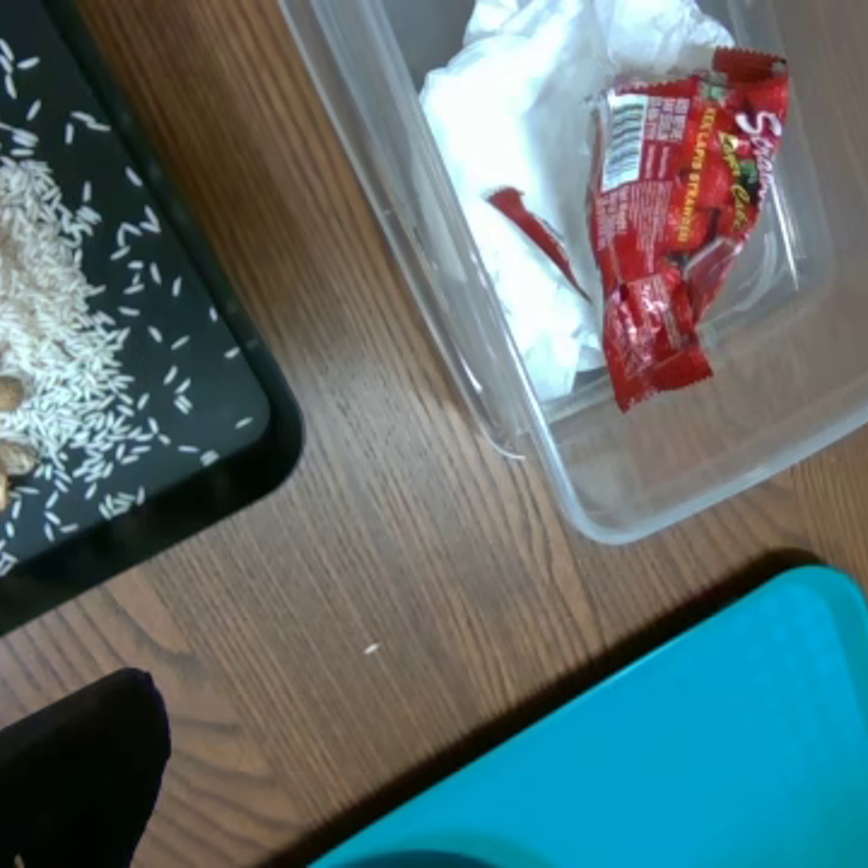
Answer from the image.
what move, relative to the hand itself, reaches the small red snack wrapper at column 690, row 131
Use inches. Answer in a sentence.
Seen from the gripper's frame, the fingertips reach the small red snack wrapper at column 690, row 131 by moving 2.0 inches right, 1.9 inches up and 8.5 inches forward.
